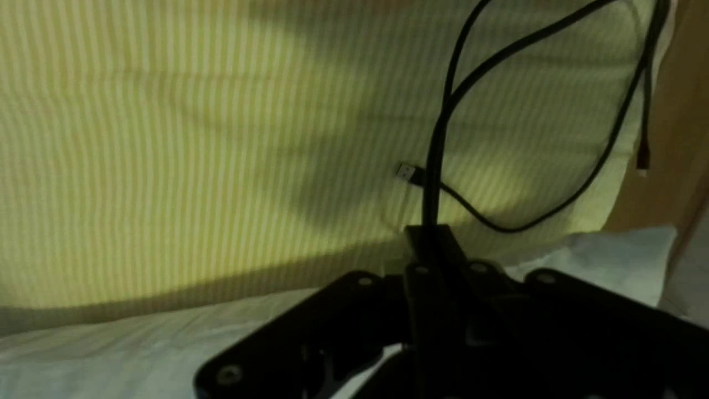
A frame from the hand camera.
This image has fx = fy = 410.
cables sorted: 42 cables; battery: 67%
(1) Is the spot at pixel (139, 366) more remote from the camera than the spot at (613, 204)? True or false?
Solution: false
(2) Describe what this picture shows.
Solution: A dark gripper is near black cables lying over a yellowish striped cloth, with white fabric along the bottom and a brown surface at the right.
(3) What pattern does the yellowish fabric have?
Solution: The yellowish fabric has thin, light and dark stripes.
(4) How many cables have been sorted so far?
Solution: So far, 42 cables have been sorted.
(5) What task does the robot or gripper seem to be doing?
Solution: Handling black cables
